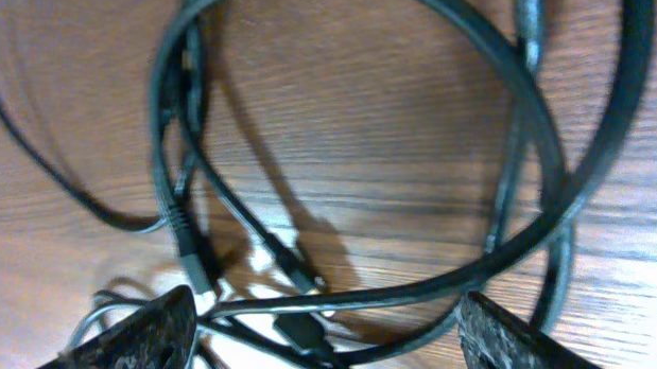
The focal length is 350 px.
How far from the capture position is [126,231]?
0.703 feet

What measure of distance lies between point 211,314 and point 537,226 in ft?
0.493

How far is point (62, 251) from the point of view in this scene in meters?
0.271

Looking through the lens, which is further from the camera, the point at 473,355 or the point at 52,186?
the point at 52,186

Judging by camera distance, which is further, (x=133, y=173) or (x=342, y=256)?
(x=133, y=173)

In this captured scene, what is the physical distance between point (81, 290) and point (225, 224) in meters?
0.194

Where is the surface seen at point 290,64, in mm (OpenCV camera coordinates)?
(-14, -44, 127)

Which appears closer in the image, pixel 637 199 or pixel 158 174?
pixel 637 199

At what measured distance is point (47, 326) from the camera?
337 millimetres

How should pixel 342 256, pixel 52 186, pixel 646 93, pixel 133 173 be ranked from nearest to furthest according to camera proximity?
pixel 646 93, pixel 342 256, pixel 133 173, pixel 52 186

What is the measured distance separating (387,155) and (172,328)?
8.2 centimetres

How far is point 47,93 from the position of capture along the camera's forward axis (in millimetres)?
215

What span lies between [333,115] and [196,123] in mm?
67

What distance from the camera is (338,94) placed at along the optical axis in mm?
121

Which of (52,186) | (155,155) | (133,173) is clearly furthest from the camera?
(52,186)

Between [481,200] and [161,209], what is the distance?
0.490 feet

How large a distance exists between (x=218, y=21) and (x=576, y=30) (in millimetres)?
121

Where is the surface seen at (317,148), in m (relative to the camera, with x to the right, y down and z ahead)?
(-0.004, -0.014, 0.132)

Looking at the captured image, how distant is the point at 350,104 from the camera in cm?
12.0

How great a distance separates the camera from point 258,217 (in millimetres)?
157

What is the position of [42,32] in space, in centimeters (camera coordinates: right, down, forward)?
(-16.4, -8.7, 19.7)

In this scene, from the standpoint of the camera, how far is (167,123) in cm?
16.1

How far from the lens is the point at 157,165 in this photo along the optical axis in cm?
16.8
